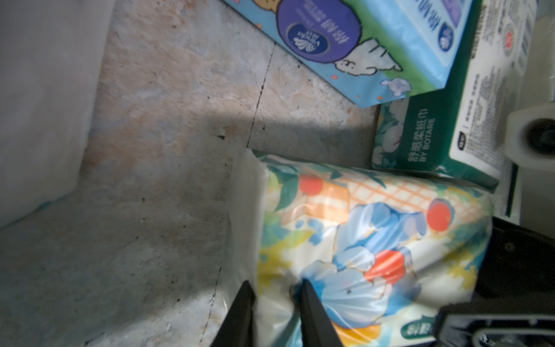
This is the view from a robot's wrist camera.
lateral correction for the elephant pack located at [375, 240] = right
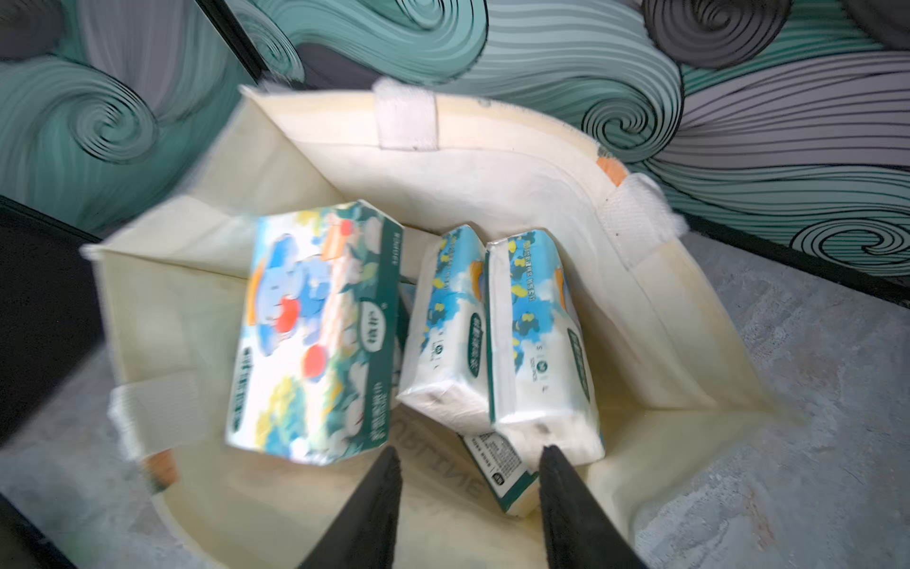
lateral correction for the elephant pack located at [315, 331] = left
